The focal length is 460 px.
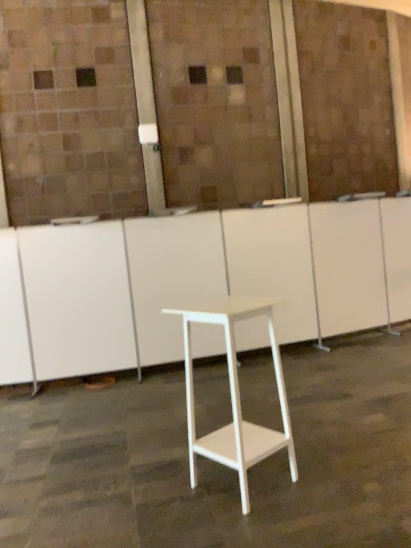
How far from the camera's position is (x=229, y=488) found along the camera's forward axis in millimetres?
2965

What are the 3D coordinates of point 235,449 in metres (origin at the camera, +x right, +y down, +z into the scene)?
(0.19, 1.13, 2.86)

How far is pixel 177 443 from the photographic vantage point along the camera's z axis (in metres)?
3.71

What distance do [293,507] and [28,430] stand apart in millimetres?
2716

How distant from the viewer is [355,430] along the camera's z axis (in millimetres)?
3609

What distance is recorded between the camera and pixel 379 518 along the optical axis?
8.21ft

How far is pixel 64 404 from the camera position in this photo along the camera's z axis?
194 inches

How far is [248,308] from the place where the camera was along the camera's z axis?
291cm

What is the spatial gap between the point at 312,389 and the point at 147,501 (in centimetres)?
223

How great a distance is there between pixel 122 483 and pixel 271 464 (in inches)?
40.8

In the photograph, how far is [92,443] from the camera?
3.86 metres

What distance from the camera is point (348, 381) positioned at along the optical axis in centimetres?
475

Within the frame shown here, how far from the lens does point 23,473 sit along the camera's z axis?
136 inches

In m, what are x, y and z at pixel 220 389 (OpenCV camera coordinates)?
(0.17, 1.29, 4.87)

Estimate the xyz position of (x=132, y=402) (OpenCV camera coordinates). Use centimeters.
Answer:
(-75, 140, 478)
